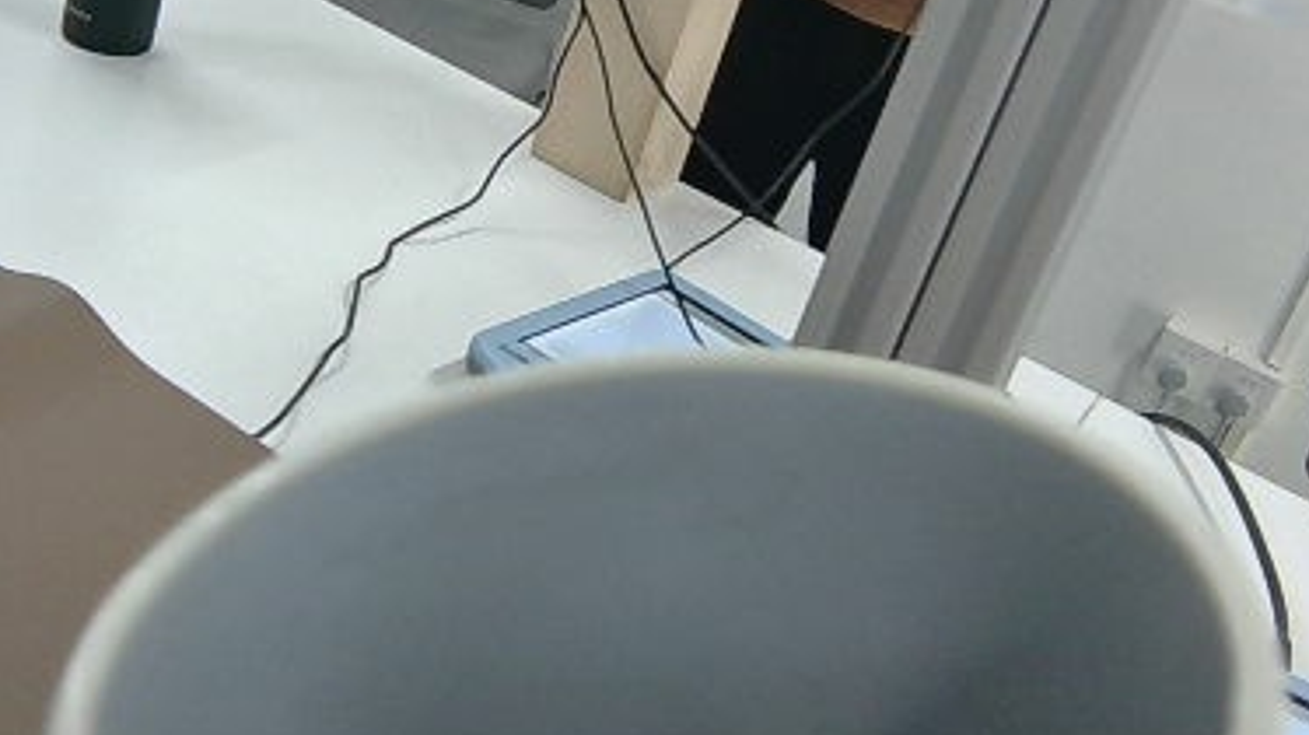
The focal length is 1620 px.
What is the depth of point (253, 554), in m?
0.137
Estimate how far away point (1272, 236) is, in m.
2.263
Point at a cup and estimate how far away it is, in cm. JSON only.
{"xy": [743, 663], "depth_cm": 15.7}
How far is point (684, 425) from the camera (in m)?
0.153
